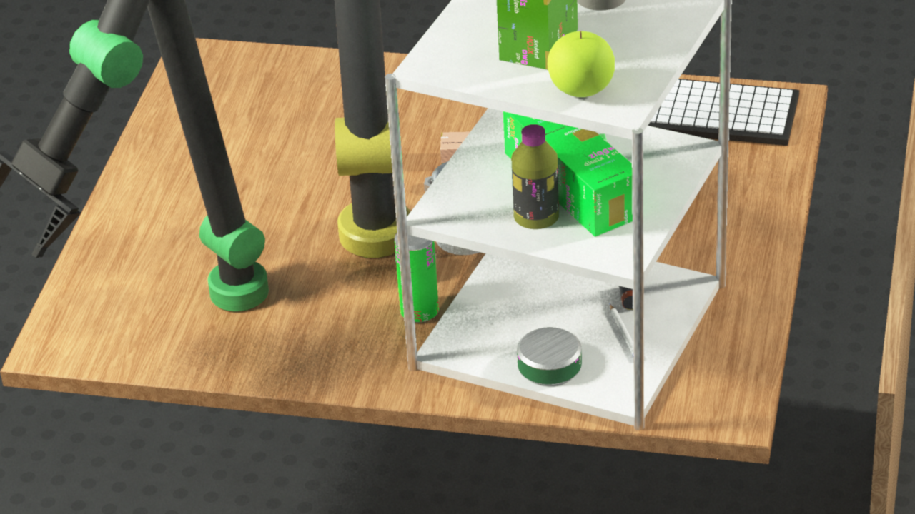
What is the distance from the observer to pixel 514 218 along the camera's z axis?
10.864 feet

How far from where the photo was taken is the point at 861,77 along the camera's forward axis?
510.2cm

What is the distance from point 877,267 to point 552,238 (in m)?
1.499

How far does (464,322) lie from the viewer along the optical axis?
3.514m

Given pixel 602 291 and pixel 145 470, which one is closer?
pixel 602 291

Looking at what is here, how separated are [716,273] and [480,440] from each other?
885 mm

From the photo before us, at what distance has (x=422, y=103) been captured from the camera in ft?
12.946

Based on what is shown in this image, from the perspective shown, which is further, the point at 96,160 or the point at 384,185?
the point at 96,160

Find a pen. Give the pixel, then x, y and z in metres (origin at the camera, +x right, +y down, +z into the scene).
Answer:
(622, 328), at (0.220, 0.095, 3.476)

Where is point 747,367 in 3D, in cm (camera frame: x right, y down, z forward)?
(38.3, 14.6, 343.6)

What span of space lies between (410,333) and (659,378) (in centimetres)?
33.2

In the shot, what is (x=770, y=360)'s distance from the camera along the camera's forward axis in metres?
3.444

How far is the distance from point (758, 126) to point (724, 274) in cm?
36.3

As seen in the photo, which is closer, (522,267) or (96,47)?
(96,47)

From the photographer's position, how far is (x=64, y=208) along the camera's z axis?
3223 mm

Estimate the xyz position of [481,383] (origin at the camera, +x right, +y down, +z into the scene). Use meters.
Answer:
(0.032, 0.167, 3.430)

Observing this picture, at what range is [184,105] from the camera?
3353 mm

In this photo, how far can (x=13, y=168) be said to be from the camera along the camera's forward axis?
3247 millimetres
